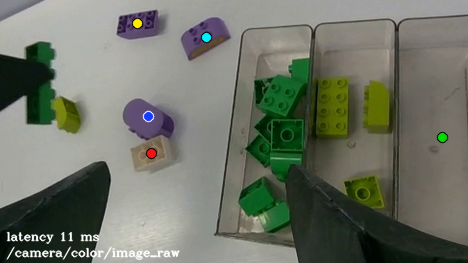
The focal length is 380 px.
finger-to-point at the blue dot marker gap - 0.33 meters
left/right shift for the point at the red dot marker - Left: 0.07 meters
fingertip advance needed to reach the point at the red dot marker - 0.19 meters
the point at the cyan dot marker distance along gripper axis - 0.32 meters
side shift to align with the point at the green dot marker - Right: 0.24 meters
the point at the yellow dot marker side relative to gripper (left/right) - Left
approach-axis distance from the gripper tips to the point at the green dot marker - 0.15 meters
